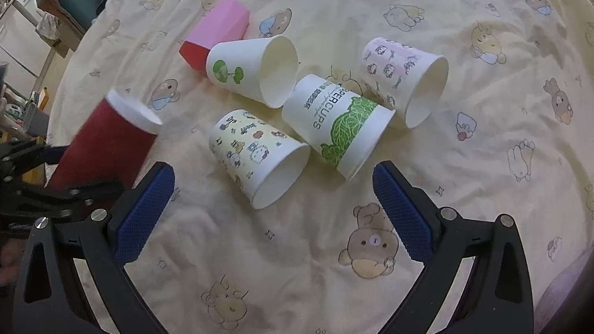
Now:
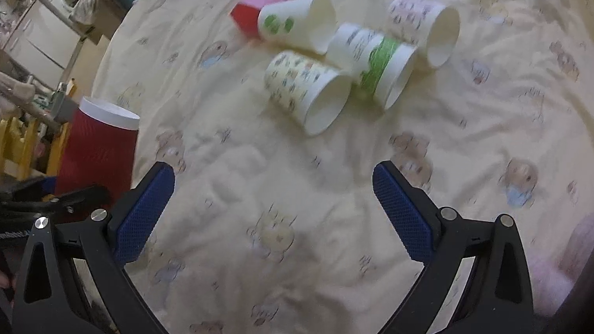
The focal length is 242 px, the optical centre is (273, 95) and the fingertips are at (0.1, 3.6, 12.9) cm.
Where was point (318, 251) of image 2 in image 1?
[273, 321]
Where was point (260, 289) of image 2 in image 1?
out of view
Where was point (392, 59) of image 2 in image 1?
[360, 131]
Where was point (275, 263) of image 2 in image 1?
[229, 330]
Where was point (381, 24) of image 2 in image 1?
[353, 69]
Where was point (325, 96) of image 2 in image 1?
[277, 174]
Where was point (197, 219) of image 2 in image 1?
[153, 279]
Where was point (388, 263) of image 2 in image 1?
out of view
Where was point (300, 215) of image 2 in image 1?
[252, 289]
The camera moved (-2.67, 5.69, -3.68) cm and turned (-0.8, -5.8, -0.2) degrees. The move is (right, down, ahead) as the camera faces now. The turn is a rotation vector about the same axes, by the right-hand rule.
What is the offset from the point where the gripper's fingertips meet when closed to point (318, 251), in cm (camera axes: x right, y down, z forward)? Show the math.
Same point in image 1: (273, 321)
Lens distortion: too large to triangulate
Estimated depth ≈ 18.0 cm
Right of the camera ≈ 4.0 cm
Down from the camera ≈ 13.9 cm
From the fingertips = (right, down, depth) - fingertips = (4.0, 13.9, 18.0) - (0.1, 3.6, 12.9) = (3.9, 10.3, 5.1) cm
Between the fingers? no
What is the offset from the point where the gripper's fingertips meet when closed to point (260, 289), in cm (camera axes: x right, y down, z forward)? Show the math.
Same point in image 1: out of view, so can't triangulate
Estimated depth ≈ 17.3 cm
Right of the camera ≈ -1.3 cm
Down from the camera ≈ 18.3 cm
From the fingertips = (right, down, depth) - fingertips = (-1.3, 18.3, 17.3) - (0.1, 3.6, 12.9) = (-1.4, 14.7, 4.4) cm
Between the fingers? no
